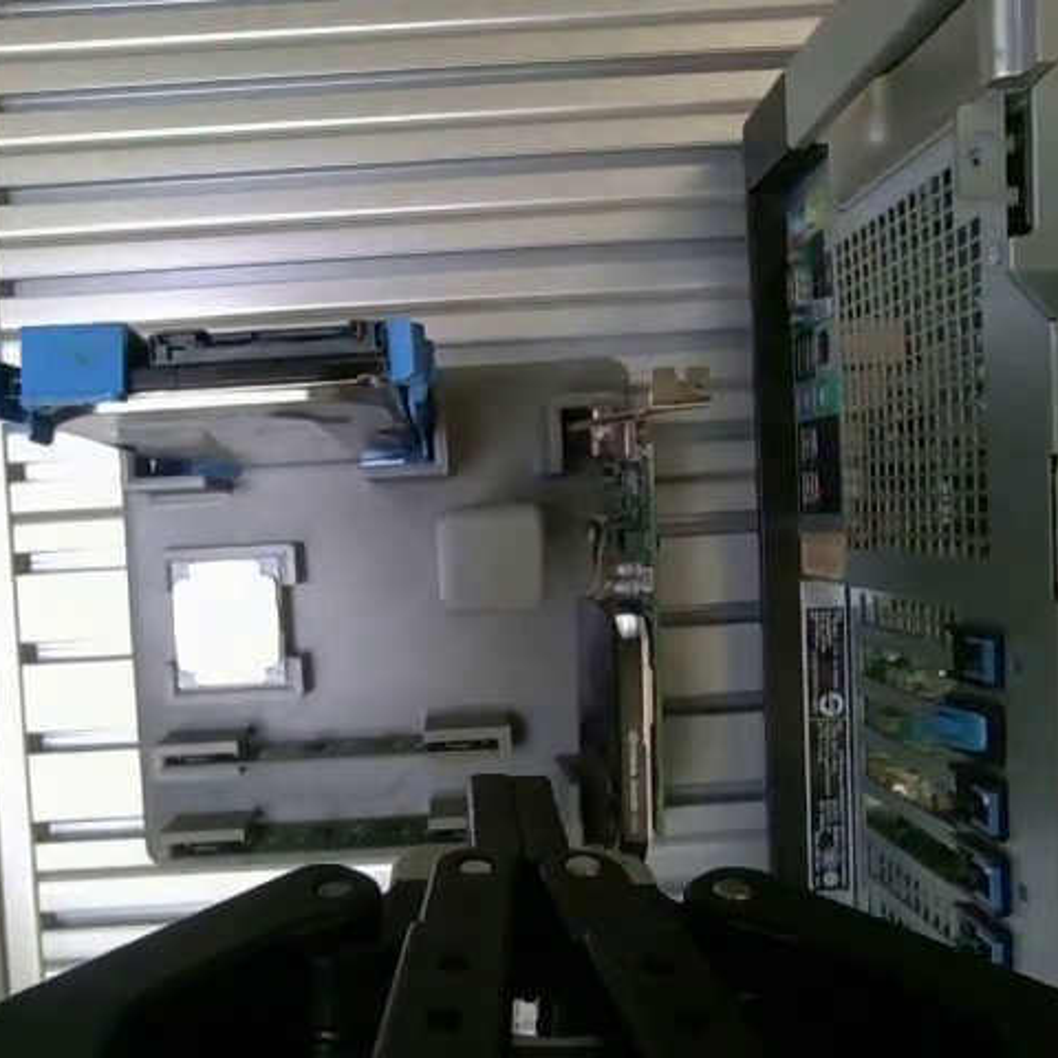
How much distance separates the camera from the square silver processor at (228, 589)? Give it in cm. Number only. 35.8
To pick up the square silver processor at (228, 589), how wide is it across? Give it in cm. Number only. 4.7
